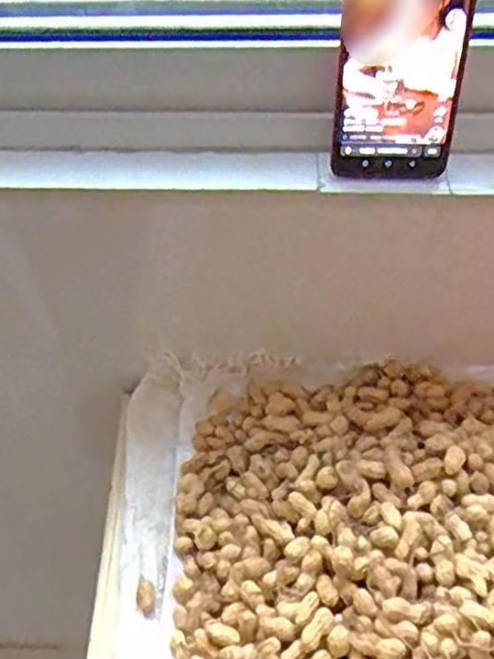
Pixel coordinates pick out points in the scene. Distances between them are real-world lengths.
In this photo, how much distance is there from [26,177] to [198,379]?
0.779 feet

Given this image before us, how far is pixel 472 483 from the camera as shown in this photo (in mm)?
519

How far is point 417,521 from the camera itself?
0.493 metres

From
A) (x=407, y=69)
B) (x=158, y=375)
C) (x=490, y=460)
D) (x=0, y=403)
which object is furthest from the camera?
(x=0, y=403)

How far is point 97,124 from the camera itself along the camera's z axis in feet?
1.578

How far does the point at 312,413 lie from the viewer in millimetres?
579

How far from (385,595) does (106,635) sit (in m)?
0.201

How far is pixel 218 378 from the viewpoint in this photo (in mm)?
607

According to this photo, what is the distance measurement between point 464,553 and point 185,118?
35.5cm

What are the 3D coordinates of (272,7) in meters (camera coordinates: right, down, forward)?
(0.017, -0.217, 0.452)

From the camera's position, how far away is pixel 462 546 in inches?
19.29

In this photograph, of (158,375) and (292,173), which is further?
(158,375)

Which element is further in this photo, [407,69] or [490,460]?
[490,460]

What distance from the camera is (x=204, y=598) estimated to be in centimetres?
50.6

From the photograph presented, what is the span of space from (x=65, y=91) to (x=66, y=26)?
42mm

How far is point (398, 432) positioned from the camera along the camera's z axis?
559 millimetres

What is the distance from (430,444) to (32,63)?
0.399 metres

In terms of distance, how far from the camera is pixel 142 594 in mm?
512

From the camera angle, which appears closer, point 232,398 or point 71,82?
point 71,82

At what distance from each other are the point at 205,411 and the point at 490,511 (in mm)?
241

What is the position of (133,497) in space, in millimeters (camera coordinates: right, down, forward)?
(-91, 134, 556)

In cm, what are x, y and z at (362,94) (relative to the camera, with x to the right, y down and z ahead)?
(7.3, -14.9, 42.9)

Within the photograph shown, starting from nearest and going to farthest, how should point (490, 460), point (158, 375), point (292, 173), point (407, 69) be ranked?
1. point (407, 69)
2. point (292, 173)
3. point (490, 460)
4. point (158, 375)
